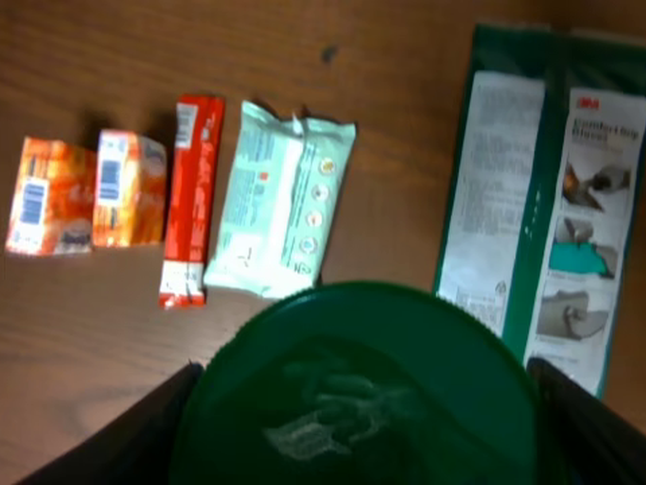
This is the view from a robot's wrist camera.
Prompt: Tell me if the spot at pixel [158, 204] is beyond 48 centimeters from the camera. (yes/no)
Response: no

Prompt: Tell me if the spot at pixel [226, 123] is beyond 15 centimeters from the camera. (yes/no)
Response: yes

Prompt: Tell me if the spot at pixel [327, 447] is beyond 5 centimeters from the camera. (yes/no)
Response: yes

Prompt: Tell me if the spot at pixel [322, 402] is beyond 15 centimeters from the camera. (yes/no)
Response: no

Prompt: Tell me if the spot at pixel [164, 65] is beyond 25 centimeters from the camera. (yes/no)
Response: yes

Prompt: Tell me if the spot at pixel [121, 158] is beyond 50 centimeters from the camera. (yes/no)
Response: no

